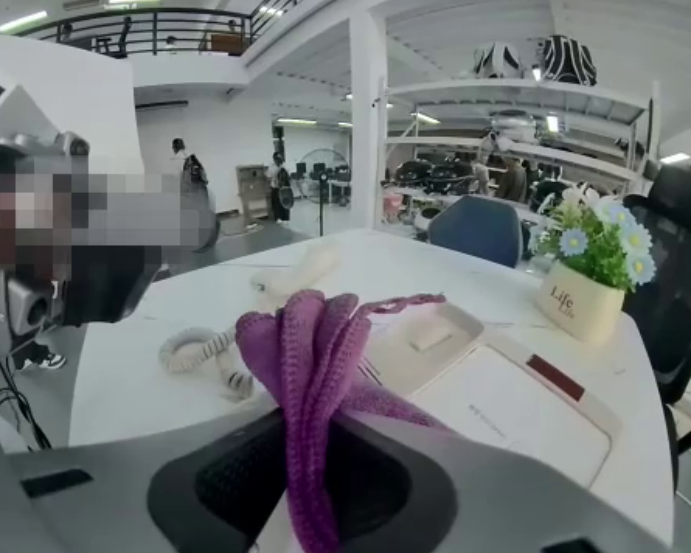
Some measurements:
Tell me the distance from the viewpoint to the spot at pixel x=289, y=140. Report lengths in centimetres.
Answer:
Maybe 465.9 centimetres.
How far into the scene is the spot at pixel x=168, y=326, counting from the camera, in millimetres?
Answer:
Approximately 246 millimetres.
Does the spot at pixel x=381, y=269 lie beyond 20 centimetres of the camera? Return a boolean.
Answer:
true
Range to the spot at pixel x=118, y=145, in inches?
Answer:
Around 48.2 inches.
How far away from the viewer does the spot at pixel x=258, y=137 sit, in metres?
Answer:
Looks like 4.456 metres.
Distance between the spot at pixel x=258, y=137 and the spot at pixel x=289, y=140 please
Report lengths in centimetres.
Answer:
Straight line: 67.6 centimetres.
